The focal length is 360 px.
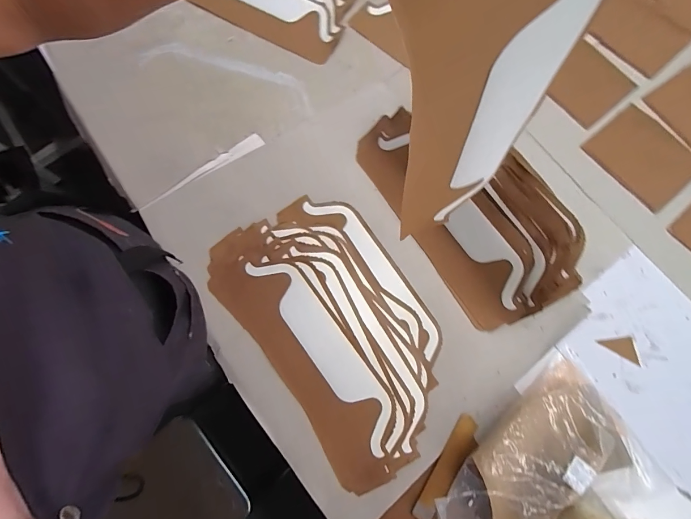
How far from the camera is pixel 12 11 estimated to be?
242mm

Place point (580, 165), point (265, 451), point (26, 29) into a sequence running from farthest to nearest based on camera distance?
point (265, 451), point (580, 165), point (26, 29)

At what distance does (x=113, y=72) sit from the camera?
2.425 feet

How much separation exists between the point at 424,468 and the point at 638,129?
0.754 meters

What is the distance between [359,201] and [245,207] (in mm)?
215

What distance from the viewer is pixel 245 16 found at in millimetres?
805

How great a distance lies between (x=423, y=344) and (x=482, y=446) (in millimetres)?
173

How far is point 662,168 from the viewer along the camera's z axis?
687mm

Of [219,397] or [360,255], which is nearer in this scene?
[360,255]

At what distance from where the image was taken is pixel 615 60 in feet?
2.407

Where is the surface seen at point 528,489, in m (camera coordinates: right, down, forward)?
(0.258, 0.325, 0.506)

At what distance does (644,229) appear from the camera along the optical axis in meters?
0.659

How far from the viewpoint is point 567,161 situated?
2.202 feet

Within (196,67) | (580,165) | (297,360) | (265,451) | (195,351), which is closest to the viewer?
(195,351)

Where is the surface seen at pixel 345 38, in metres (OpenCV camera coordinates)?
(0.001, -0.465, 0.754)

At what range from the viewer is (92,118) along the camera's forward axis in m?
0.744

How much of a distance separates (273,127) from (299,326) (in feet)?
1.318

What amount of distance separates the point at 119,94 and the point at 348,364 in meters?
0.724

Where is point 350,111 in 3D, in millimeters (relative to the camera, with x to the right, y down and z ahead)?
(11, -295, 715)

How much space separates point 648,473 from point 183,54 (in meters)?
1.129

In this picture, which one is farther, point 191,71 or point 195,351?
point 191,71

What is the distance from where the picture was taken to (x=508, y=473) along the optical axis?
509 millimetres

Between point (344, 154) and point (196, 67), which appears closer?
point (344, 154)
